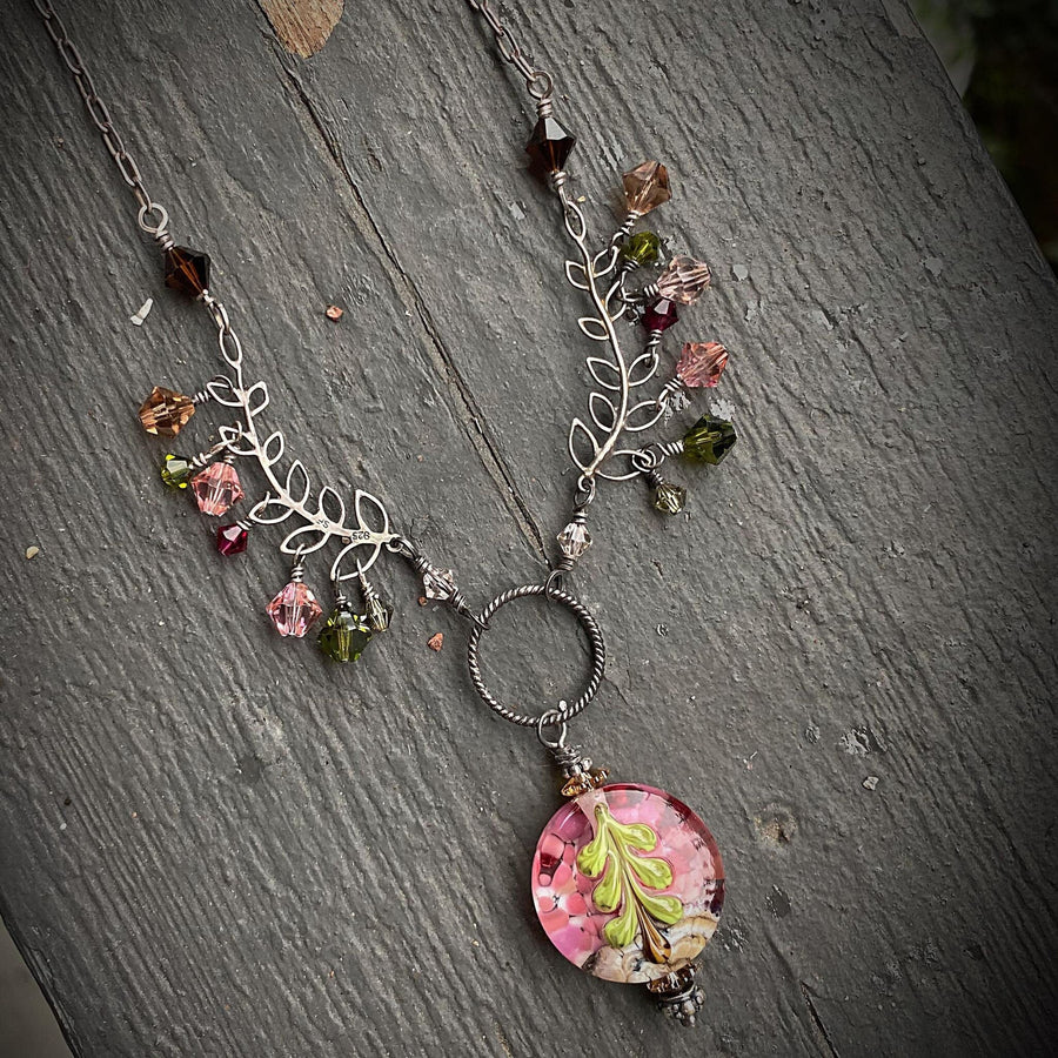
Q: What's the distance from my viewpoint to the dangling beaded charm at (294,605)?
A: 154 millimeters
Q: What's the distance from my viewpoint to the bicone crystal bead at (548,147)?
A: 159 millimeters
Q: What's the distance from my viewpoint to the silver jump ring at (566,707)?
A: 158 millimeters
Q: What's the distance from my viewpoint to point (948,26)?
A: 192 millimeters
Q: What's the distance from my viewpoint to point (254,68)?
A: 160 millimeters
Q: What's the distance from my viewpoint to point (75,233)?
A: 157 millimeters
